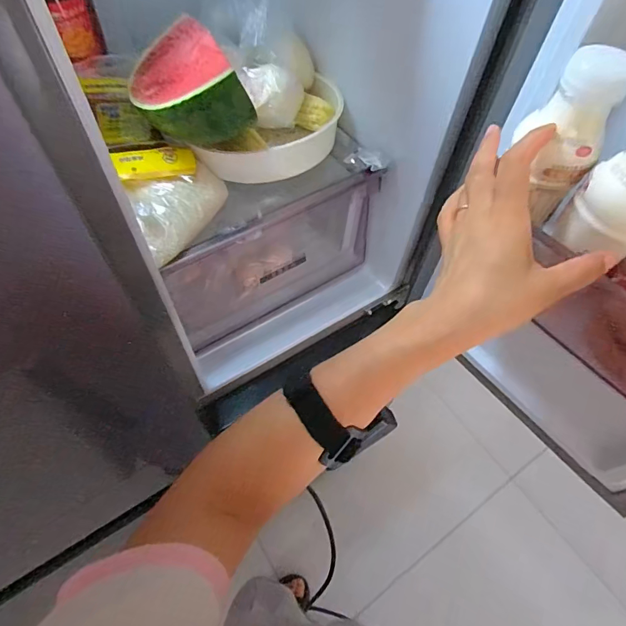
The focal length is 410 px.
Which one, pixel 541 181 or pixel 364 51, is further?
pixel 364 51

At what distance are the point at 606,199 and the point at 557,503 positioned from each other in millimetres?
1441

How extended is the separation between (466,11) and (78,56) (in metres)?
0.411

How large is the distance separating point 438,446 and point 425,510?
0.234 metres

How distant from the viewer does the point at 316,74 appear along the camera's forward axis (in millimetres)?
559

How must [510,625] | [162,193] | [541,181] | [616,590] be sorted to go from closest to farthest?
[541,181] → [162,193] → [616,590] → [510,625]

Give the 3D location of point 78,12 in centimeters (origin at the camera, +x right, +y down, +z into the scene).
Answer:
(-25.9, -33.1, 44.3)

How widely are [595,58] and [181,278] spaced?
473 millimetres

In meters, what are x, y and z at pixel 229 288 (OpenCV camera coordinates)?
(-0.126, -0.037, 0.612)

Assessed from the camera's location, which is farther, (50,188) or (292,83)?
(292,83)

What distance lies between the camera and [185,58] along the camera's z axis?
1.372ft

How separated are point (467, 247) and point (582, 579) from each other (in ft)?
5.006

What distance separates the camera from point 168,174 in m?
0.454

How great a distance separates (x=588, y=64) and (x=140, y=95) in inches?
15.59

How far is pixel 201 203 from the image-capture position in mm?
454

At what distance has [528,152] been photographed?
0.853 feet

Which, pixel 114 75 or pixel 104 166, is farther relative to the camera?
pixel 114 75

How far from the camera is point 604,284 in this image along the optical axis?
30.7 cm

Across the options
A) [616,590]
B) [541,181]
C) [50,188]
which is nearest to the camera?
[50,188]

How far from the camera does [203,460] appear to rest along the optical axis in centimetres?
28.4

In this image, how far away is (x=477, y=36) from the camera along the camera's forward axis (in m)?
0.378

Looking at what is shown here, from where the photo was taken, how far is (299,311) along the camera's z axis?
2.190 ft

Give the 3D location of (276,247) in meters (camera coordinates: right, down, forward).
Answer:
(-0.059, -0.102, 0.643)
